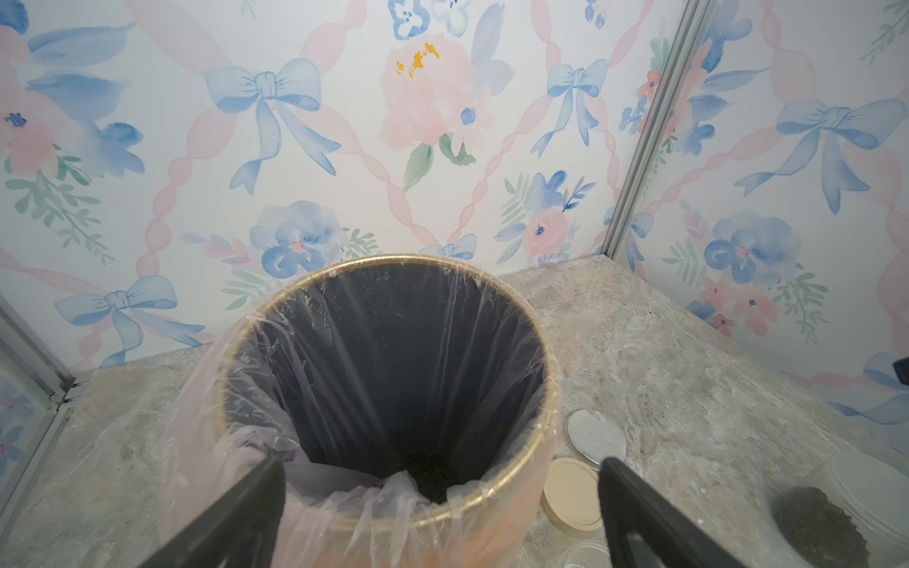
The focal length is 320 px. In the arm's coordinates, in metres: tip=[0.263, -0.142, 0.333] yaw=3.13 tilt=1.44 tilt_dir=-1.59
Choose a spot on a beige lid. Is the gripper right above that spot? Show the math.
Beige lid: at (569, 500)
Where the gripper would land: (439, 560)
Offset right in the image ≈ 0.162 m
Offset up in the image ≈ 0.132 m
Image right, in the arm's axes = (cos(yaw), sin(yaw)) = (cos(3.13), sin(3.13)) = (-1.000, 0.012)
Image up, in the arm's axes = (-sin(yaw), cos(yaw)) = (-0.012, -1.000)
Move = offset right × image right + offset up × image up = 0.162 × (-1.000, 0.012) + 0.132 × (-0.012, -1.000) = (-0.164, -0.130) m
New position = tip + move = (0.263, -0.142) + (-0.164, -0.130) = (0.099, -0.272) m
Length of the move = √((-0.164)² + (-0.130)²) = 0.209 m
Lined up (within 0.02 m)? 0.209 ≥ 0.02, so no
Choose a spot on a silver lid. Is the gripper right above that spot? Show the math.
Silver lid: at (594, 436)
Where the gripper would land: (439, 560)
Offset right in the image ≈ 0.224 m
Offset up in the image ≈ 0.211 m
Image right, in the arm's axes = (cos(yaw), sin(yaw)) = (cos(3.13), sin(3.13)) = (-1.000, 0.012)
Image up, in the arm's axes = (-sin(yaw), cos(yaw)) = (-0.012, -1.000)
Move = offset right × image right + offset up × image up = 0.224 × (-1.000, 0.012) + 0.211 × (-0.012, -1.000) = (-0.227, -0.208) m
New position = tip + move = (0.263, -0.142) + (-0.227, -0.208) = (0.036, -0.350) m
Length of the move = √((-0.227)² + (-0.208)²) = 0.308 m
Lined up (within 0.02 m)? 0.308 ≥ 0.02, so no
